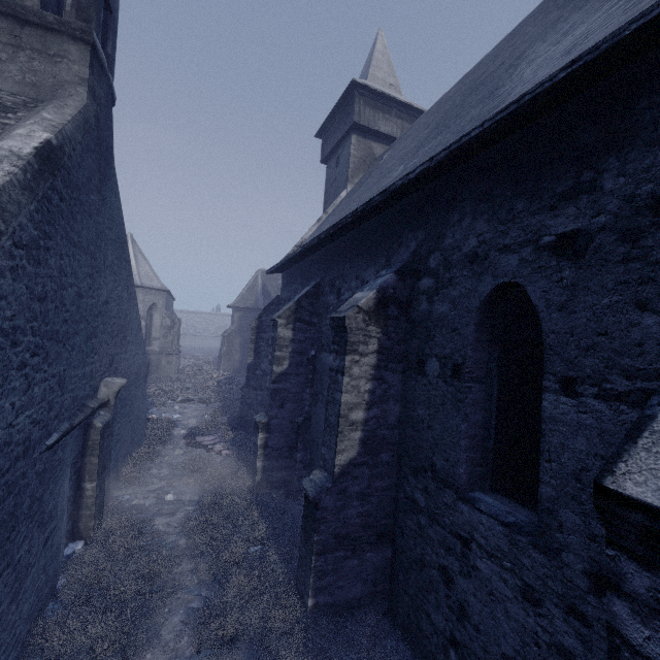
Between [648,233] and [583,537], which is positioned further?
[583,537]

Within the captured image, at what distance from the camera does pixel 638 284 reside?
268cm

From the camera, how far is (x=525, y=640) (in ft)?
10.9

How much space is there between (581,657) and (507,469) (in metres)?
1.63

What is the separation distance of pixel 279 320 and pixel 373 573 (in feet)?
19.9

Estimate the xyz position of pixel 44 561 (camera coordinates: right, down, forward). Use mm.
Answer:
(-4283, 3478, 4957)

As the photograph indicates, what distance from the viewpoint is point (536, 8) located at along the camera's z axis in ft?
26.7

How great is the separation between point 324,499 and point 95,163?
23.9ft

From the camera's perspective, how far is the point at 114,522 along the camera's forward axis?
711 cm

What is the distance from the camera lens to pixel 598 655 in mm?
2752

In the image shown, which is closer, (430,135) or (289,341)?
(430,135)

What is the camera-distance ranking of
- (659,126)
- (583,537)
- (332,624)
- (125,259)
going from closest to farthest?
1. (659,126)
2. (583,537)
3. (332,624)
4. (125,259)

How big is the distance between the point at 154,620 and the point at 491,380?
20.6ft

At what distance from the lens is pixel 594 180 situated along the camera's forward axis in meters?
3.04

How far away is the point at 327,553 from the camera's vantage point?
16.7 ft

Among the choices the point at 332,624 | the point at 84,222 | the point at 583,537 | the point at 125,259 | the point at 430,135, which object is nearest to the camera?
the point at 583,537

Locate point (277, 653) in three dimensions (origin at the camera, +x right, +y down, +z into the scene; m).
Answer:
(-0.70, 4.37, 4.46)

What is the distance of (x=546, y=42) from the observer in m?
4.85

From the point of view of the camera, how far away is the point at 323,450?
221 inches

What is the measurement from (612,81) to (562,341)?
2.37 metres

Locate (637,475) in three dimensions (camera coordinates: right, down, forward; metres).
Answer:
(1.56, 0.74, 1.68)

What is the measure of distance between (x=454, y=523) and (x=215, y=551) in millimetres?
5054

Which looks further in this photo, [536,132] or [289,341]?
[289,341]
